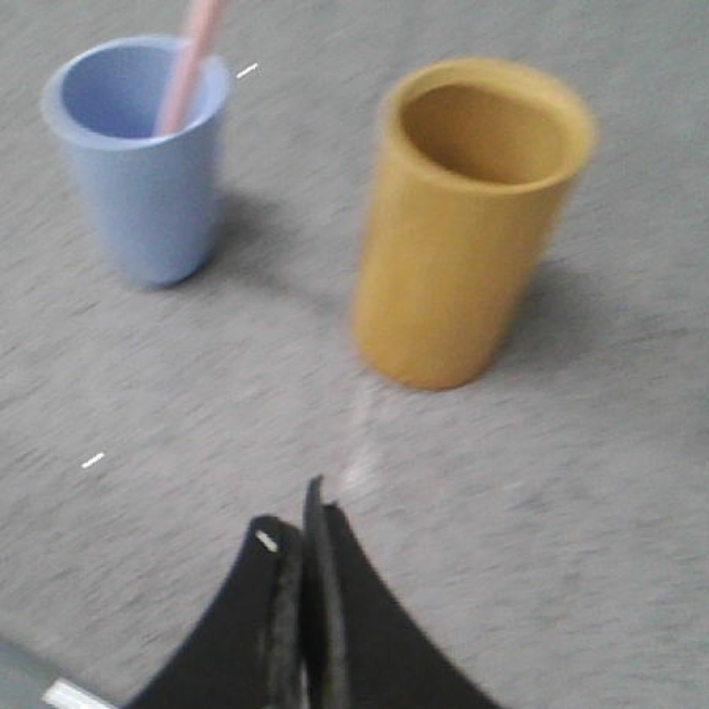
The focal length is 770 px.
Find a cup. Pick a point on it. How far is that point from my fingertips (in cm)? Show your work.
Where the fingertips would meet: pixel (304, 572), depth ≈ 11.7 cm
Cup: pixel (144, 185), depth ≈ 35.3 cm
Ahead = object depth - fingertip depth = 35.3 - 11.7 = 23.6 cm
Right of the fingertips ≈ -6.7 cm
Down from the fingertips ≈ -11.1 cm
Distance = √(ahead² + right² + down²) = √(23.6² + (-6.7)² + (-11.1)²) = 26.9 cm
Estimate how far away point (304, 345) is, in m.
0.406
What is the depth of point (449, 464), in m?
0.367
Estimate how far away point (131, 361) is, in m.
0.400
